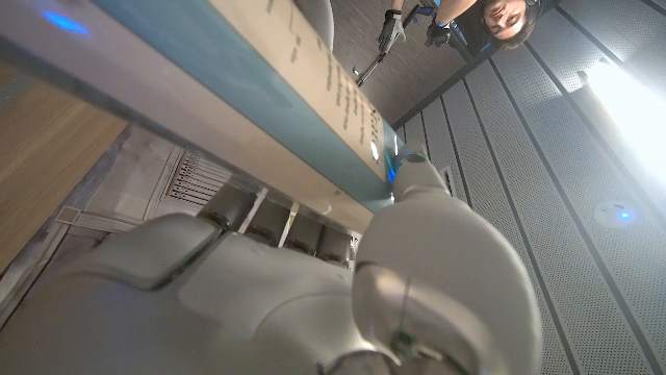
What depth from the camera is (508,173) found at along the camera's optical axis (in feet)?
4.04

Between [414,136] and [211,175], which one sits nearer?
[211,175]

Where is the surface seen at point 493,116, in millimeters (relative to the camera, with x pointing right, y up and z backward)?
(994, 457, -1448)

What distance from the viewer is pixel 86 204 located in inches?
17.99

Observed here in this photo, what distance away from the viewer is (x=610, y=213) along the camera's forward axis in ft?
2.91

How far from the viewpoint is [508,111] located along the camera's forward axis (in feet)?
4.53

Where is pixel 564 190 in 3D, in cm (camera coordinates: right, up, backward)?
(101.3, 2.0, -102.1)

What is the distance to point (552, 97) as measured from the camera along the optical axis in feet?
4.03

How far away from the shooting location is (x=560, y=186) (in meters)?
1.04

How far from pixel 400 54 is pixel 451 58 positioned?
0.40m

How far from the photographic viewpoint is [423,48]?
1.80 m

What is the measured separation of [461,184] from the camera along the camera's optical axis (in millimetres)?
1417

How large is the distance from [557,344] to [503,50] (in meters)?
1.67

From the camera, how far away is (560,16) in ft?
4.57

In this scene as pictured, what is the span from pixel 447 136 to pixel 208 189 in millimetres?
1605

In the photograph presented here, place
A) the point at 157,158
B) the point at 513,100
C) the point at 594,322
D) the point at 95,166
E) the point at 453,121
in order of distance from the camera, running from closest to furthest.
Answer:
the point at 95,166 → the point at 157,158 → the point at 594,322 → the point at 513,100 → the point at 453,121

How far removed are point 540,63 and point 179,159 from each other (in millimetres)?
1892

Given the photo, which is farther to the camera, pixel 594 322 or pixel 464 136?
pixel 464 136

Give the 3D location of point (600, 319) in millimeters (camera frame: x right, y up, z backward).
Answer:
(913, -393, -796)

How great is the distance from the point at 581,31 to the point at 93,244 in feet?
7.14

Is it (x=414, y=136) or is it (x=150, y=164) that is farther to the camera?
(x=414, y=136)

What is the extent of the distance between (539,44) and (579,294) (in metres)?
1.36

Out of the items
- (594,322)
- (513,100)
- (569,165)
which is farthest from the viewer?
(513,100)
